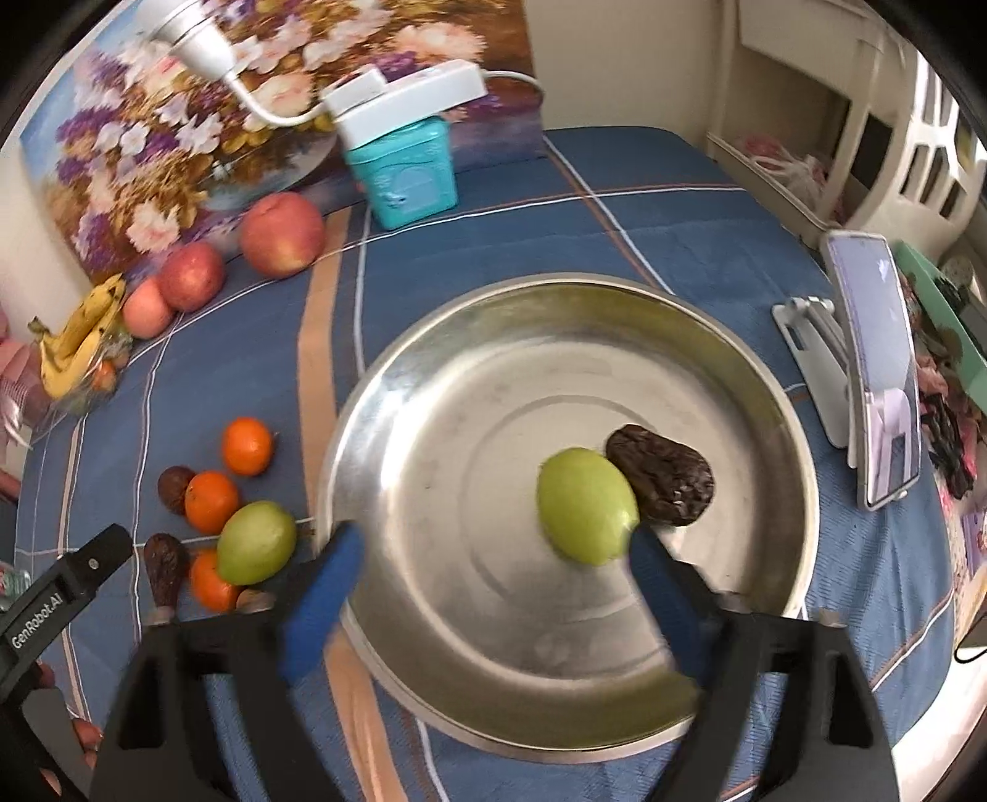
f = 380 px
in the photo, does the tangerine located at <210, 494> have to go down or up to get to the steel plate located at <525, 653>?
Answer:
down
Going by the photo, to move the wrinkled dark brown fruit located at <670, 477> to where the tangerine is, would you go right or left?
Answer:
left
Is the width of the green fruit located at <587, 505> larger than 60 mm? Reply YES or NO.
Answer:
NO
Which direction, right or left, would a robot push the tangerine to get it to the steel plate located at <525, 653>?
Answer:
right
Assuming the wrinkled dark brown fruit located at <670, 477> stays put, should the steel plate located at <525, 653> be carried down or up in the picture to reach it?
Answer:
up
